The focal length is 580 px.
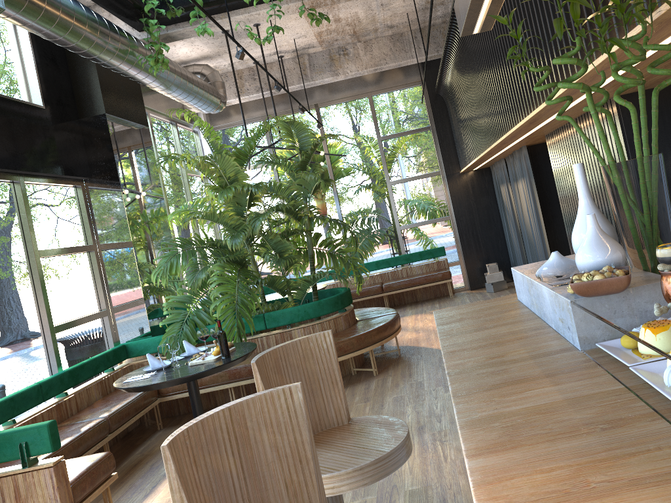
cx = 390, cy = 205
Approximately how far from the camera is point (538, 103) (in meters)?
3.92

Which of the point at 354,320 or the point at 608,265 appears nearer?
the point at 608,265

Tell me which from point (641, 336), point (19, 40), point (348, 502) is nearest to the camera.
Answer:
point (641, 336)

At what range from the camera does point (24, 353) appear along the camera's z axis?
191 inches

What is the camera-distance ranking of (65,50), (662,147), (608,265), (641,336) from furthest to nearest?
(65,50) > (662,147) > (608,265) > (641,336)

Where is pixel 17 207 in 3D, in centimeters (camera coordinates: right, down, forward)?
(-331, 2, 516)

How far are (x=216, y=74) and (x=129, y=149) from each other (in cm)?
242

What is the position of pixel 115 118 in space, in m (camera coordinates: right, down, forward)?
(-3.04, -0.95, 6.40)

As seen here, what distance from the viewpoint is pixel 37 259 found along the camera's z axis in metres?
5.18

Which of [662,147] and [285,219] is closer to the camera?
[662,147]

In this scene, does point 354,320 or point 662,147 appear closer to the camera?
point 662,147

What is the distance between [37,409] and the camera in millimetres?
4679

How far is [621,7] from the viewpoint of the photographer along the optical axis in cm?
174

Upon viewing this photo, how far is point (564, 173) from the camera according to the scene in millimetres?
5556

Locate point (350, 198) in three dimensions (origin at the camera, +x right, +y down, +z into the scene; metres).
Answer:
(-0.72, -0.11, 10.37)

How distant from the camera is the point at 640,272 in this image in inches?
75.4

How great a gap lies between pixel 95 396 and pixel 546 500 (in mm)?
5494

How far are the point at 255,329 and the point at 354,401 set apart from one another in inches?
55.4

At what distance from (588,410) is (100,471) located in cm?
338

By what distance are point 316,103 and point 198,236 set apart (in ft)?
14.2

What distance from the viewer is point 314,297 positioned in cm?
688

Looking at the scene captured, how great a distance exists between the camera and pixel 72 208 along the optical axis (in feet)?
19.7

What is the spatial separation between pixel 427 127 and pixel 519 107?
579 cm
